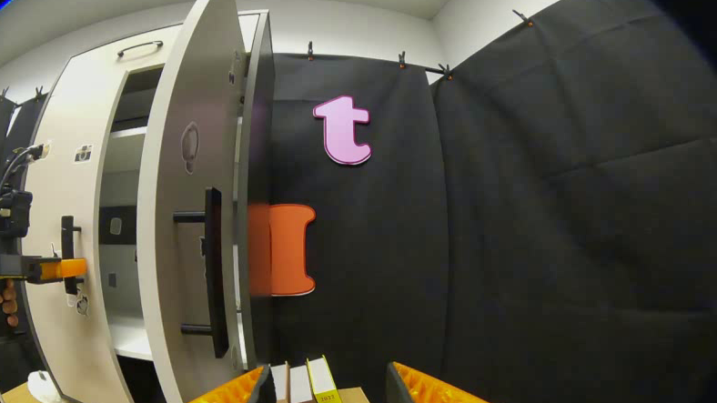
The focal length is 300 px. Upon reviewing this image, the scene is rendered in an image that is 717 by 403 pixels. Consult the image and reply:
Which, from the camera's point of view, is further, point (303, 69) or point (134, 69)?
point (303, 69)

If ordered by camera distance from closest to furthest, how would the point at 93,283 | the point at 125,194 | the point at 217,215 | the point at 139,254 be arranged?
the point at 139,254, the point at 217,215, the point at 93,283, the point at 125,194

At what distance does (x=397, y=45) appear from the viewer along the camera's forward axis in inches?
51.21

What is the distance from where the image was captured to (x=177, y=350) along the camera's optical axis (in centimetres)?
12.6

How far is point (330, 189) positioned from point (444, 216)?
317 mm

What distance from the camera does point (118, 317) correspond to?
1.309 feet

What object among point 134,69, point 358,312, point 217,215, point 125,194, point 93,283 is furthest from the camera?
point 358,312

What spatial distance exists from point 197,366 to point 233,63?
1.151ft

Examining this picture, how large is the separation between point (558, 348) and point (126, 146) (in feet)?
3.072

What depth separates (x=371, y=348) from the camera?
65.2 centimetres

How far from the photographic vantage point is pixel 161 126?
0.439 ft

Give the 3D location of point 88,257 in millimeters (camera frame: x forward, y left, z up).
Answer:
(246, 344, -70)

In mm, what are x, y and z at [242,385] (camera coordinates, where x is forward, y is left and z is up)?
(105, 54, -99)

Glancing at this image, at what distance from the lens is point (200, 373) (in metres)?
0.150

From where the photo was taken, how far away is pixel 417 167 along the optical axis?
2.542 ft

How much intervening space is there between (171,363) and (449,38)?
1744 millimetres

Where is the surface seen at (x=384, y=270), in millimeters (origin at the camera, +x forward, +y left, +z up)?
(698, -66, -192)

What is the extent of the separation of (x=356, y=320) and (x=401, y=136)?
22.12 inches

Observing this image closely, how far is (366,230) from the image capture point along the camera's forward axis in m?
0.704

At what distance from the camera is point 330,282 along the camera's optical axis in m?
0.660

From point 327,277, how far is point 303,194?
229mm

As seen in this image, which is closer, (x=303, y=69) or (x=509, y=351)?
(x=509, y=351)

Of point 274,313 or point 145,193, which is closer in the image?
point 145,193
